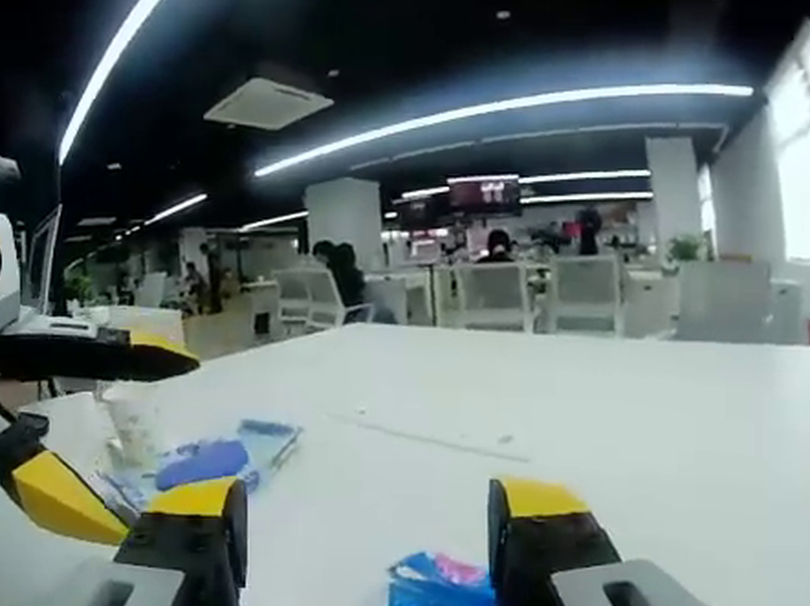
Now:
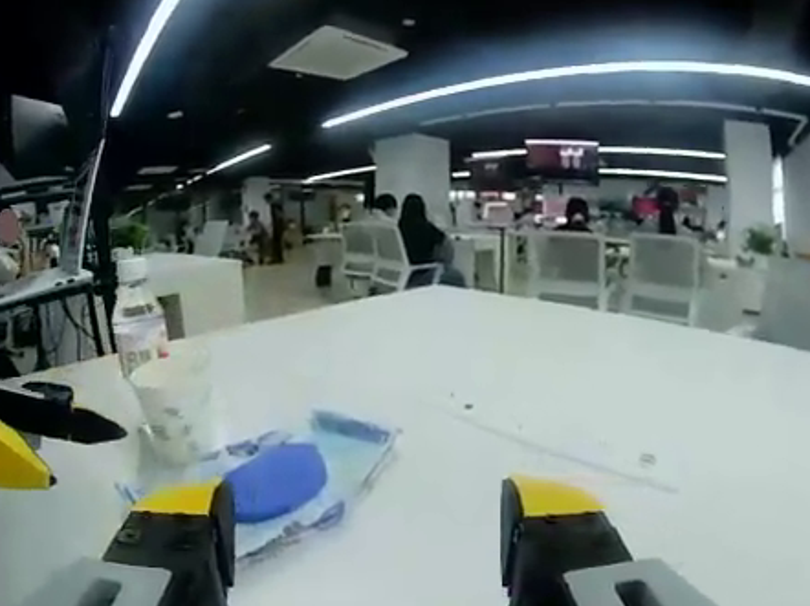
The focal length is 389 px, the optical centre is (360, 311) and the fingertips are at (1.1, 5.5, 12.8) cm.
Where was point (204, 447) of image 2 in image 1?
[158, 448]
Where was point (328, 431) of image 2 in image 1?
[251, 432]
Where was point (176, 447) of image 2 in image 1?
[137, 448]
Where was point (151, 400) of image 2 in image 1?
[120, 409]
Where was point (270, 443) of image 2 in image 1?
[207, 443]
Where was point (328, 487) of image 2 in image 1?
[248, 469]
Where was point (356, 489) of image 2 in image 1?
[267, 466]
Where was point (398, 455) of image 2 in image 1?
[305, 448]
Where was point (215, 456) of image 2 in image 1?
[166, 455]
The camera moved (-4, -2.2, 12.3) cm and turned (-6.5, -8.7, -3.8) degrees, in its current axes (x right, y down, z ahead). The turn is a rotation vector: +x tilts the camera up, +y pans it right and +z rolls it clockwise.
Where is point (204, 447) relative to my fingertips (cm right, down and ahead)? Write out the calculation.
Same point in image 1: (158, 448)
Lens distortion: too large to triangulate
Estimated depth ~ 30.8 cm
Right of the camera ~ -13.8 cm
Down from the camera ~ 12.0 cm
From the fingertips = (right, down, depth) - fingertips = (-13.8, 12.0, 30.8) - (1.1, 5.5, 12.8) = (-14.9, 6.5, 18.0) cm
Between the fingers? no
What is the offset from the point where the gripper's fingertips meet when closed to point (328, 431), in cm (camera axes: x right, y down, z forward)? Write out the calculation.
Same point in image 1: (251, 432)
Lens distortion: too large to triangulate
Estimated depth ~ 34.1 cm
Right of the camera ~ -2.9 cm
Down from the camera ~ 10.9 cm
From the fingertips = (right, down, depth) - fingertips = (-2.9, 10.9, 34.1) - (1.1, 5.5, 12.8) = (-4.0, 5.4, 21.3) cm
Between the fingers? no
